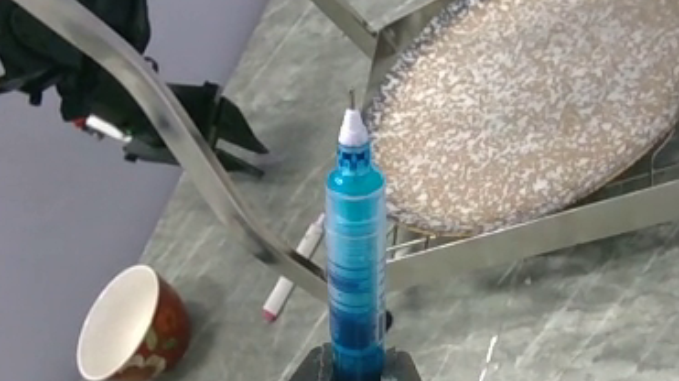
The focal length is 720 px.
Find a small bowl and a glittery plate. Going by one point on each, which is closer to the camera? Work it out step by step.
Small bowl: pixel (134, 339), depth ≈ 67.3 cm
Glittery plate: pixel (564, 65), depth ≈ 48.8 cm
Depths: 48.8 < 67.3
Answer: glittery plate
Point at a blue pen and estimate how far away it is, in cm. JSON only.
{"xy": [357, 196], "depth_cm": 10.9}
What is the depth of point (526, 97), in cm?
49.4
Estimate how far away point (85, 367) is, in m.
0.661
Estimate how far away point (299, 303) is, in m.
0.616
